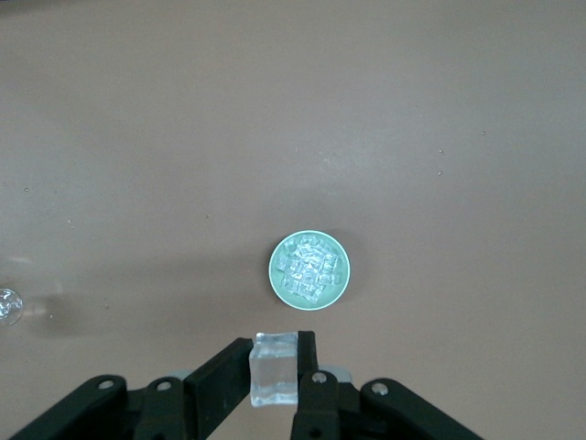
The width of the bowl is 14cm.
